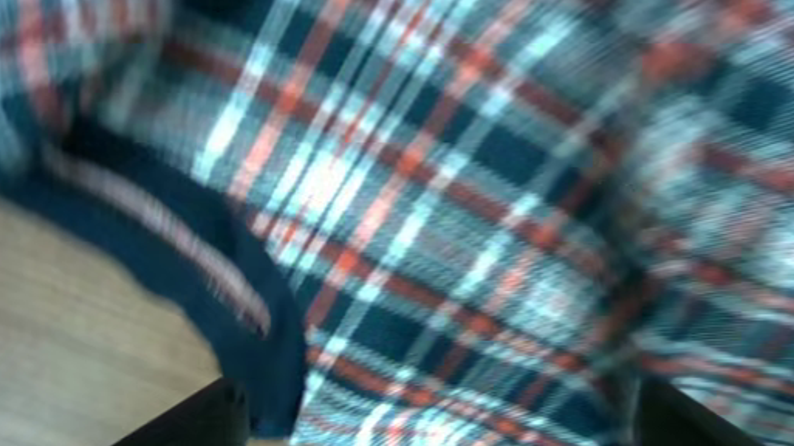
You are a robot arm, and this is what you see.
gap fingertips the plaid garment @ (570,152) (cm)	8.9
